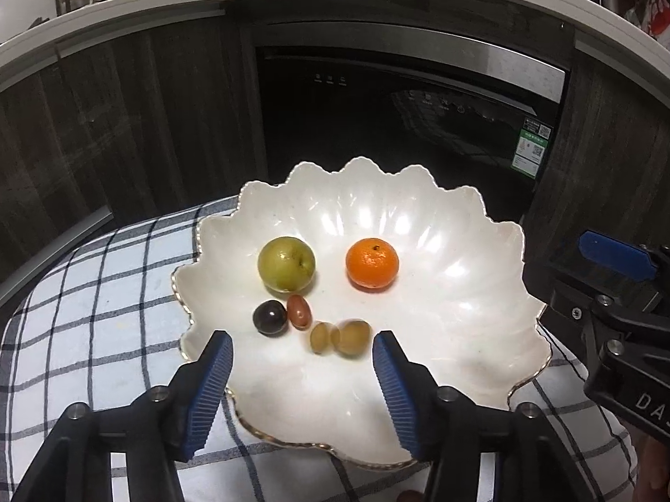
**In terms of actual size, which is smaller: the green fruit at pixel <287, 263> or the dark grape at pixel <268, 316>?**
dark grape

**For grasp planning: is the width of the orange mandarin at pixel <372, 263> more than 20 mm? Answer yes or no.**
Yes.

**The dark grape at pixel <268, 316> stays put; if you carried the white scalloped bowl at pixel <476, 319> there, would you move it right or left across the image?**
left

**The red grape at pixel <299, 312> is the destination. Which way should the black dishwasher at pixel <403, 115> be pushed: left or right?**
left

**Down or up: in the picture, where is the black dishwasher at pixel <403, 115> compared with the orange mandarin at pixel <372, 263>?**
up

**Seen from the wrist camera, is moving the checked cloth at pixel <88, 319> toward the white scalloped bowl at pixel <476, 319> a move to the right or to the left?**
right

